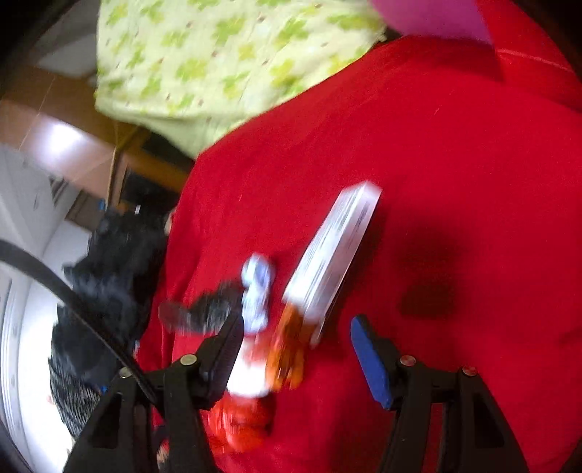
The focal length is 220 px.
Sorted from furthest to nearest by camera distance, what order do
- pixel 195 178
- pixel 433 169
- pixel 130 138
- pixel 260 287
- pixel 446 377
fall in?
pixel 130 138
pixel 195 178
pixel 260 287
pixel 433 169
pixel 446 377

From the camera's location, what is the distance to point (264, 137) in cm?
42.7

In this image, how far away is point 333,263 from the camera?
15.4 cm

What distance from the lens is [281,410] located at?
0.565 feet

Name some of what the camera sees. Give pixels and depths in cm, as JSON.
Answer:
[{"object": "white box", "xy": [335, 254], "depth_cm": 15.3}, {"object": "orange wrapper", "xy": [287, 349], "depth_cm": 15.4}]

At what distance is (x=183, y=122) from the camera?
0.712 meters

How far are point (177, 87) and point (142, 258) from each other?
617 millimetres

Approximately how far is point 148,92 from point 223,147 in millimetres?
551

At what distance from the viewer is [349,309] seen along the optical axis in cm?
16.4

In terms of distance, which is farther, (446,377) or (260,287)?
(260,287)

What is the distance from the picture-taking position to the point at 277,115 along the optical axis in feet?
1.416

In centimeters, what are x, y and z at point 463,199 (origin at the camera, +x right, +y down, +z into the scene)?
(11.7, -4.0, 11.9)

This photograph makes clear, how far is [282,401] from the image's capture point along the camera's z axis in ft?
0.581

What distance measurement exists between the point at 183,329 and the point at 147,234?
0.614m

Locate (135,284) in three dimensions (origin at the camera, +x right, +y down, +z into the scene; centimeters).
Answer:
(-42.8, 7.6, 48.5)

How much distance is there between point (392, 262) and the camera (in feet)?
0.493

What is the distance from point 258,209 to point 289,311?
0.735 feet

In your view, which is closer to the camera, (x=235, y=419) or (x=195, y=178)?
(x=235, y=419)
